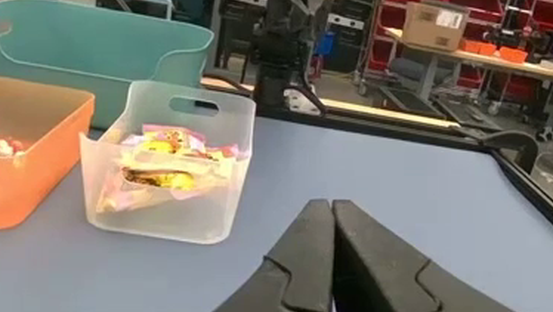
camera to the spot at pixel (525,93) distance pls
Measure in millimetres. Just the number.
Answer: 4367
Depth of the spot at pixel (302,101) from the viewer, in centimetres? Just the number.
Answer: 78.3
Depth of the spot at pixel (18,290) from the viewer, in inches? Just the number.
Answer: 12.9
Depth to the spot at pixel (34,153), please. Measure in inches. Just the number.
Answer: 15.0
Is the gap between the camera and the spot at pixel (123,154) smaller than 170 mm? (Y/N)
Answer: N
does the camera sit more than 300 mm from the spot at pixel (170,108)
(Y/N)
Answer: Y
